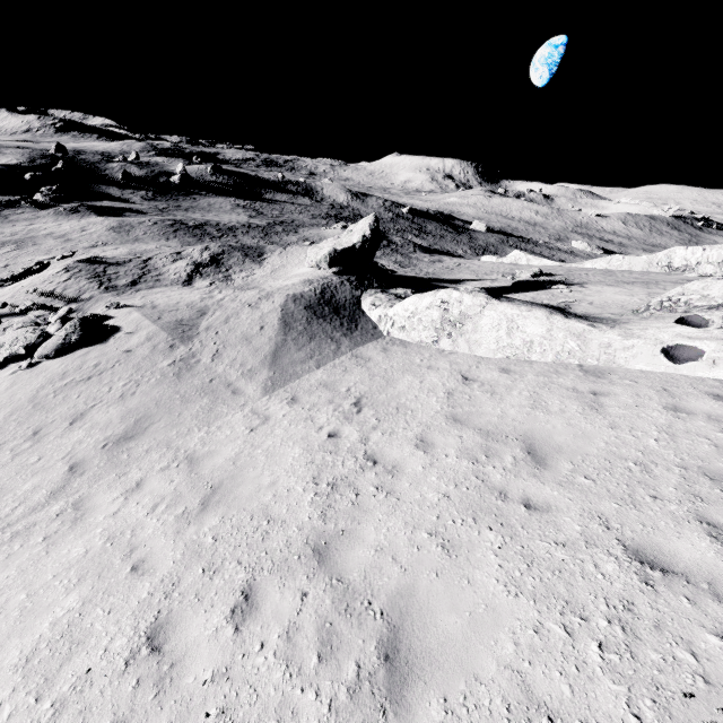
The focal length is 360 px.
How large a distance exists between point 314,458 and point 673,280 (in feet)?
79.0

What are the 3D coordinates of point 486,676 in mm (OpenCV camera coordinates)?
(1219, 3073, 3531)

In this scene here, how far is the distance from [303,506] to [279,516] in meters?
0.42

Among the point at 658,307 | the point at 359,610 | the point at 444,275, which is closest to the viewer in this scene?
the point at 359,610

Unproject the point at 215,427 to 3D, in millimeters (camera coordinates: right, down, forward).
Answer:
(-3826, 1728, 9453)

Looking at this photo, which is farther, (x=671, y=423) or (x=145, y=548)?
(x=671, y=423)

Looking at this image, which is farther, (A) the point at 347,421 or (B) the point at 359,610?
(A) the point at 347,421

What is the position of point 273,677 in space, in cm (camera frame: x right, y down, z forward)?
(-93, 335, 384)

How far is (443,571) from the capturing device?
4648 millimetres

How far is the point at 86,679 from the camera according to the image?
4129 millimetres

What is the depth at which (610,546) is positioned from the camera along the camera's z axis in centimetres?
455

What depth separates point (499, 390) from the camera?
8.99 meters

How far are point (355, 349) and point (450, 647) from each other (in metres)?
10.1

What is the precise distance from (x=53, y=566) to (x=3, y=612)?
2.42 feet

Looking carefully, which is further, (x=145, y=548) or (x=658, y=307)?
(x=658, y=307)

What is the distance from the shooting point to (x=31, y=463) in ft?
28.1

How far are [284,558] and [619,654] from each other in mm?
4026

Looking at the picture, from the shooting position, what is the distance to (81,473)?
320 inches

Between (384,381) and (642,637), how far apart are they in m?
7.50

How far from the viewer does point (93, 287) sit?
19.3m

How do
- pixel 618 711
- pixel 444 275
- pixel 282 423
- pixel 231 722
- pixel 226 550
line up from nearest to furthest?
pixel 618 711, pixel 231 722, pixel 226 550, pixel 282 423, pixel 444 275

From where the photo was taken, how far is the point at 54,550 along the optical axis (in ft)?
20.2

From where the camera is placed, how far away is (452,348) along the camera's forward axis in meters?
12.1
